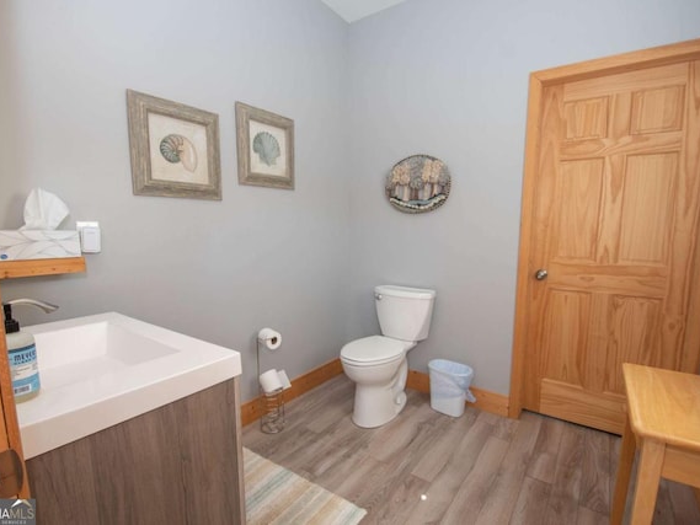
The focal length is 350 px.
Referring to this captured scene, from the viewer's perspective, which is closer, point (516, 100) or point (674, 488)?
point (674, 488)

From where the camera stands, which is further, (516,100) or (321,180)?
(321,180)

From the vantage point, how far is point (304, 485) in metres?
1.64

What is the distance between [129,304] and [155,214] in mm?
415

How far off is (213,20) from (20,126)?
1007 millimetres

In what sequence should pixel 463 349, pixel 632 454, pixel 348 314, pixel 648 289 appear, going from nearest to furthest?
pixel 632 454 < pixel 648 289 < pixel 463 349 < pixel 348 314

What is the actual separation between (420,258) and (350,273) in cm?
61

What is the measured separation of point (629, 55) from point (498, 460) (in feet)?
6.90

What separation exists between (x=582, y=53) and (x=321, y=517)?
8.32 feet

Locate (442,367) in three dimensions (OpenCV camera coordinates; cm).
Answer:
(61, 69, 235)

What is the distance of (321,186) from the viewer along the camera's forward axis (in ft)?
8.14

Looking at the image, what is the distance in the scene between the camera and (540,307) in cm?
215

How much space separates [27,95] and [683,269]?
2.90 metres

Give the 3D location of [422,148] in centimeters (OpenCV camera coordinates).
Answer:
(48, -76, 235)

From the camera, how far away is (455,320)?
92.1 inches

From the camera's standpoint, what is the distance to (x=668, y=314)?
181 cm

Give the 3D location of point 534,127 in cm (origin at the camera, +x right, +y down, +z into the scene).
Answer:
(103, -75, 197)

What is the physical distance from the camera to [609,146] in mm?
1877

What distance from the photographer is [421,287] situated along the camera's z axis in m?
2.45

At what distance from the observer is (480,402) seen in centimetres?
228

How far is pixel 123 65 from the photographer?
1472 millimetres

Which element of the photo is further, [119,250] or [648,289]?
[648,289]

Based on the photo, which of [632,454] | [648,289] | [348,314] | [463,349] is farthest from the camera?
[348,314]
